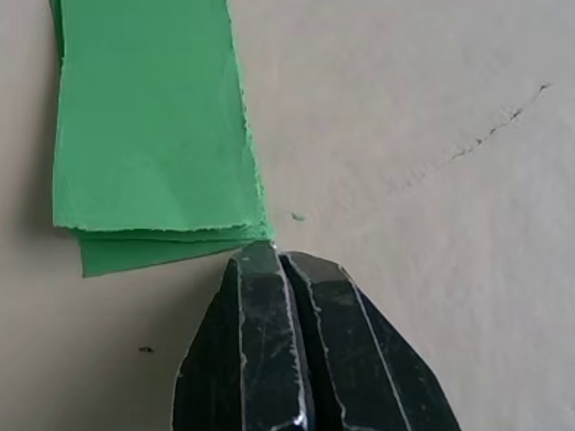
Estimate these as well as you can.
From where the picture was taken, the spot at [558, 376] is about 4 inches away.
Seen from the camera, the spot at [407, 34] lies at a depth of 5 inches.
The segment joining the spot at [407, 34] and the spot at [314, 425] has a length of 4 inches.
Measured from the camera, the closer of the spot at [314, 425] and the spot at [170, 169] is the spot at [314, 425].
The distance between the lens and the spot at [489, 81] is 5 inches.
The distance from the spot at [170, 169] to the spot at [558, 376] is 3 inches.
The camera sees the spot at [292, 166] at a depth of 4 inches.
